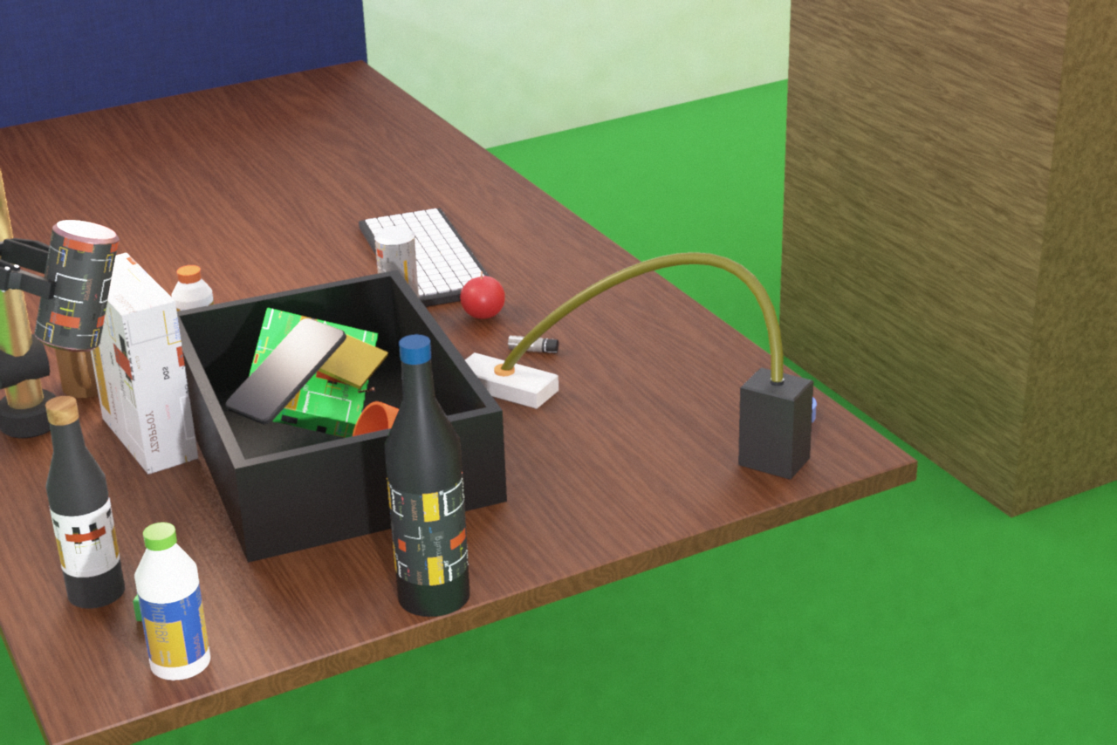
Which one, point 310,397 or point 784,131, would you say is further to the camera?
point 784,131

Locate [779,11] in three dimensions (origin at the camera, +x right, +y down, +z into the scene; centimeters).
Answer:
(65.4, -106.7, 520.3)

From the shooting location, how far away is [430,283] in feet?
8.13

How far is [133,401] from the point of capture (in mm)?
2040

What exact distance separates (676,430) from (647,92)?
308.1 cm

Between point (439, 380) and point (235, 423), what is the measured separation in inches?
10.39

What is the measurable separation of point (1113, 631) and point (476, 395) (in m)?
1.42

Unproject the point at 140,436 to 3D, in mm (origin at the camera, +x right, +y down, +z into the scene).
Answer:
(-488, 75, 2058)

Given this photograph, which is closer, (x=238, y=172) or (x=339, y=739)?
(x=339, y=739)

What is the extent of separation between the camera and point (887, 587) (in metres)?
3.03

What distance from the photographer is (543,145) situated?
192.80 inches

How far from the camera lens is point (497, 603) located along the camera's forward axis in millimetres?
1845

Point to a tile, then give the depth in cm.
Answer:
(353, 362), 210.7 cm

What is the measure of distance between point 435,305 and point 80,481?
767mm

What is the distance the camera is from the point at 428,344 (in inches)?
66.99

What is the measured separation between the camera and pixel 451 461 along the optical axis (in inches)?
68.67

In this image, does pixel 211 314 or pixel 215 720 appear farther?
pixel 215 720

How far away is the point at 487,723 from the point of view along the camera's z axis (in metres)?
2.74

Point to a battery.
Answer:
[537,345]
